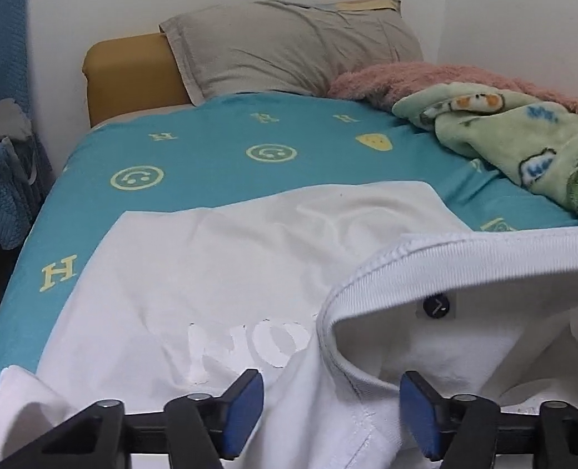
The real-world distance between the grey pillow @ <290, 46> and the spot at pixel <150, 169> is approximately 54.8 centimeters.
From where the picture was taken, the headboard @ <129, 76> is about 91.5 centimeters away.
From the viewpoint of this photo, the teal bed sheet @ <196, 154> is 61.2 centimeters away.
